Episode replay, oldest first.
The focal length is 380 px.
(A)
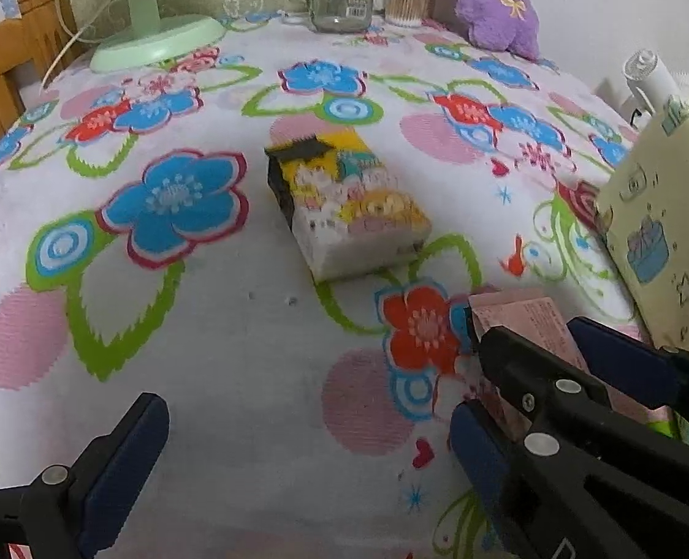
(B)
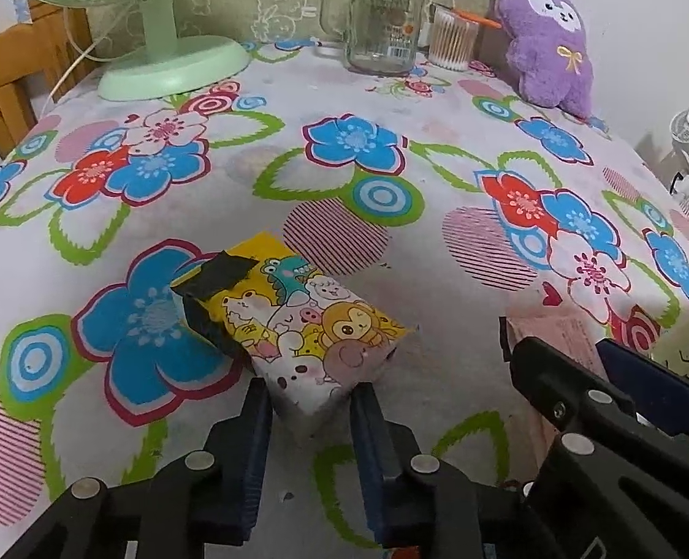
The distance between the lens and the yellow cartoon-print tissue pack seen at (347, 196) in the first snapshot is 6 inches.
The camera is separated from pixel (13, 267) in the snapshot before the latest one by 6 inches.
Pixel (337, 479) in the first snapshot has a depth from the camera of 4 inches.
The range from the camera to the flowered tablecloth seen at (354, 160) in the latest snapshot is 9 inches.
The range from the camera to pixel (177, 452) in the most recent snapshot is 5 inches.
